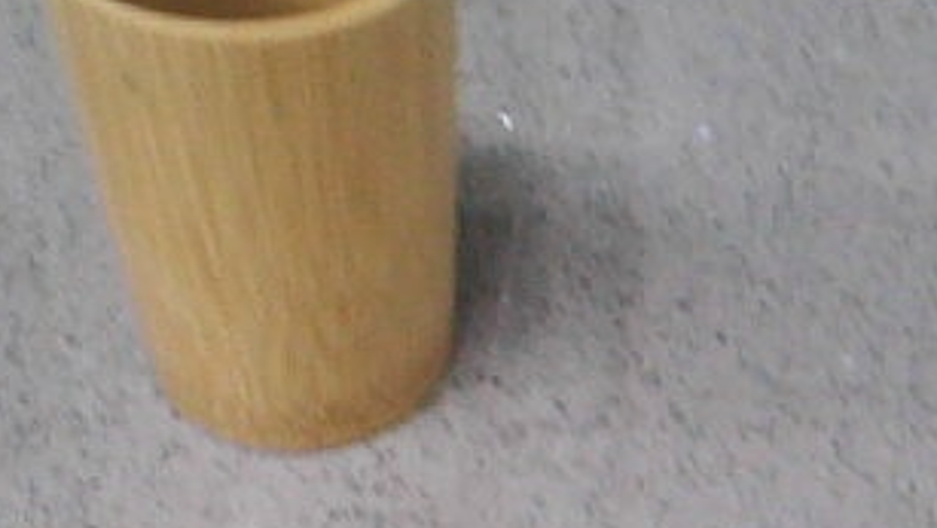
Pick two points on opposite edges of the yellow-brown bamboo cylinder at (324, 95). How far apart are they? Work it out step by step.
Actual span ≈ 7.3 cm
Edge pixels: (96, 163), (453, 57)
Span in the image = √((453 − 96)² + (163 − 57)²) = 372 px
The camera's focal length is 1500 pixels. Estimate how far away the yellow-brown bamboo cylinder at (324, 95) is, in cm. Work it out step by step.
Depth = focal length × actual span ÷ span in the image = 1500 × 7.3 ÷ 372 = 29.4 cm
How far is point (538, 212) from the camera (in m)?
0.42
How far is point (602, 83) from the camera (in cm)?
45.6
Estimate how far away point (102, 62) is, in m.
0.27
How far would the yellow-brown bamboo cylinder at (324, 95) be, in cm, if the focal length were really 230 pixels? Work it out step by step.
Depth = focal length × actual span ÷ span in the image = 230 × 7.3 ÷ 372 = 4.5 cm
